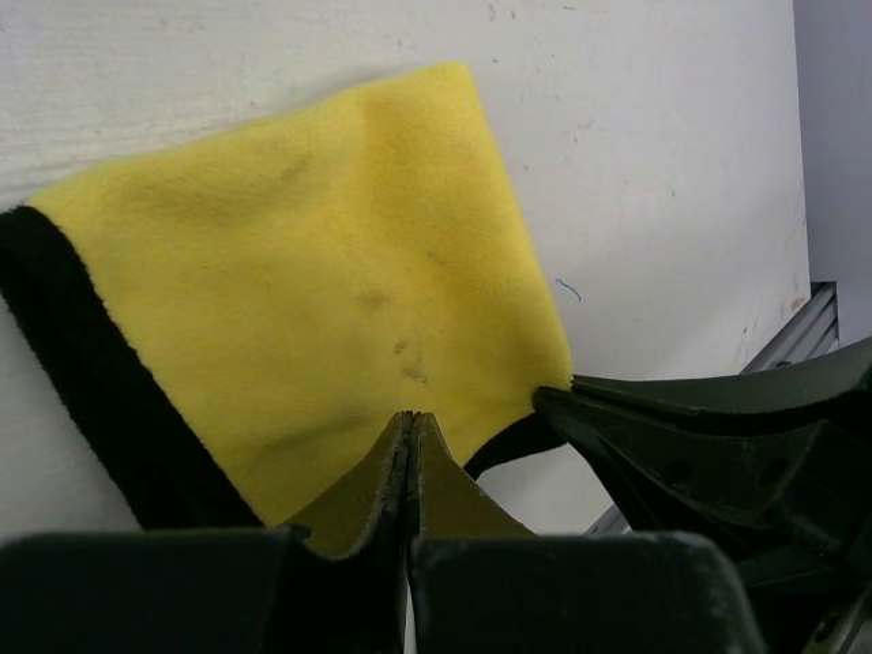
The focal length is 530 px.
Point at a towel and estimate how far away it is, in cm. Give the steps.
Pixel: (235, 299)
Edge pixels: (55, 386), (528, 235)
Size in the image = sqrt((528 - 55)**2 + (386 - 235)**2) = 497 px
Physical size ~ 14.8 cm
Distance = focal length * physical size / size in the image = 530 * 14.8 / 497 = 15.8 cm
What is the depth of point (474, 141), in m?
0.182
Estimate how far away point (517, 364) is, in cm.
19.6
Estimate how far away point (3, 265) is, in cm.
12.1
